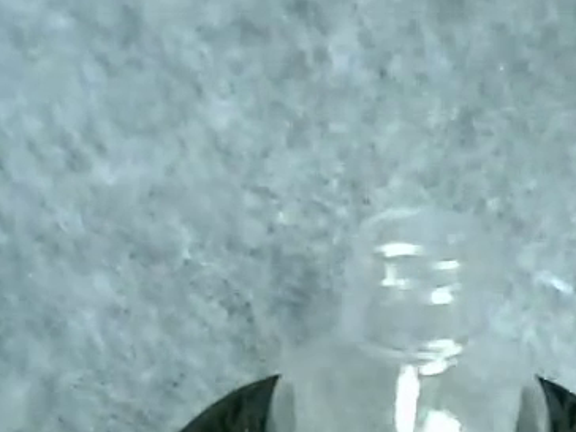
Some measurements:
Query: please estimate depth for pixel x=447, y=209
Result: 0.124 m
Query: How far into the scene is pixel x=113, y=204, counting from the camera?
Result: 0.133 m
Query: Report the depth value at pixel x=165, y=333.
Result: 0.139 m
Query: depth of pixel x=37, y=154
Result: 0.132 m
Query: Depth reading at pixel x=314, y=166?
Result: 0.126 m
Query: What's the z-distance of pixel x=276, y=377 from the camera?
Result: 0.124 m
Query: Can you measure pixel x=276, y=377 to pixel x=314, y=166?
Result: 0.037 m
